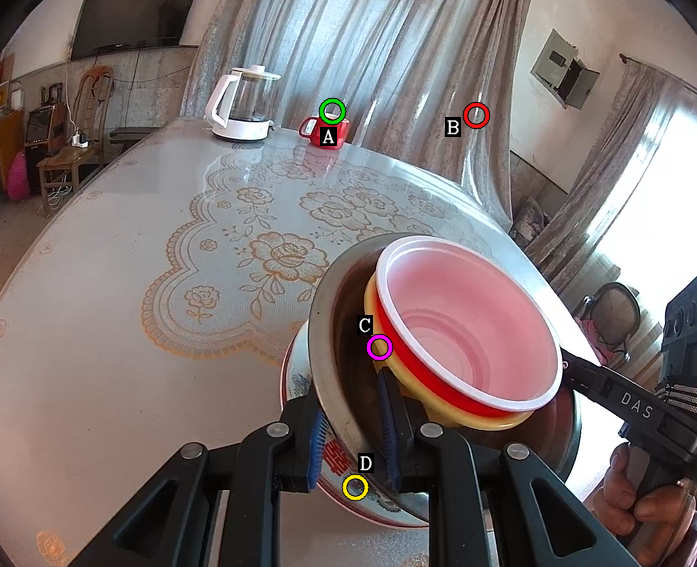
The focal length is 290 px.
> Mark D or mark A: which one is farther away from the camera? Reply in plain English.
Between mark A and mark D, the one that lies farther from the camera is mark A.
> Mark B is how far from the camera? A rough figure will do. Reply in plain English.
Mark B appears at a camera distance of 149 cm.
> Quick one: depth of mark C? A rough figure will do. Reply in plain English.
The scene depth at mark C is 11 cm.
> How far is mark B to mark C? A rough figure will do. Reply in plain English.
The 3D distance between mark B and mark C comes to 196 cm.
